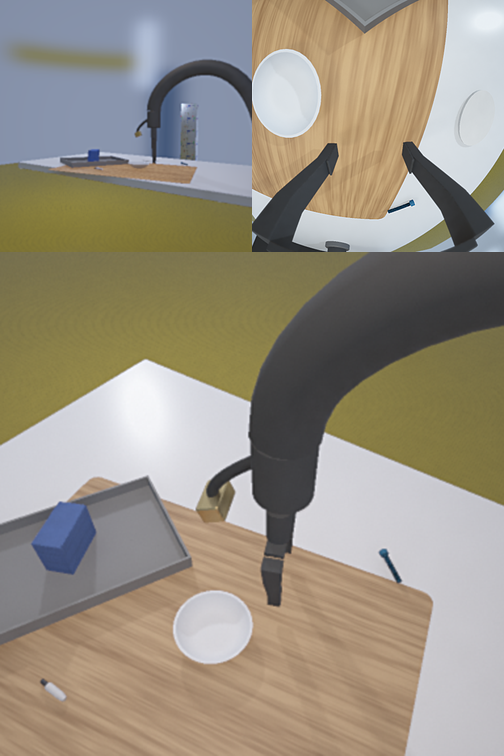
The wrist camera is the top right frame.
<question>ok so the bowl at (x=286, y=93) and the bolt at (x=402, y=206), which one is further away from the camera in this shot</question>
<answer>the bolt</answer>
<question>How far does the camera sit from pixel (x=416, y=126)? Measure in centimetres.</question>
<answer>14.9 cm</answer>
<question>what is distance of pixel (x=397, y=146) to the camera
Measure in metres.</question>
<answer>0.157 m</answer>
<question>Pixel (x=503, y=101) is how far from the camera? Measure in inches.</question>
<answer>6.0 in</answer>
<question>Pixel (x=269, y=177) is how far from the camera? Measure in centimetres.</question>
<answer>16.0 cm</answer>
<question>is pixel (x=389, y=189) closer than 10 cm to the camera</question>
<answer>nope</answer>
